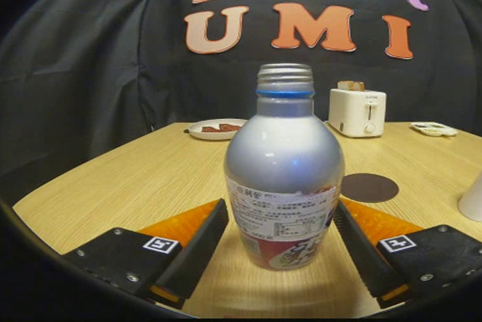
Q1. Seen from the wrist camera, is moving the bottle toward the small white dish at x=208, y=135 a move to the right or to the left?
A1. left

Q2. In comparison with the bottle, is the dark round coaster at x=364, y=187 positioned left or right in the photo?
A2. right

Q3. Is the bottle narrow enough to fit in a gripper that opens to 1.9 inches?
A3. no

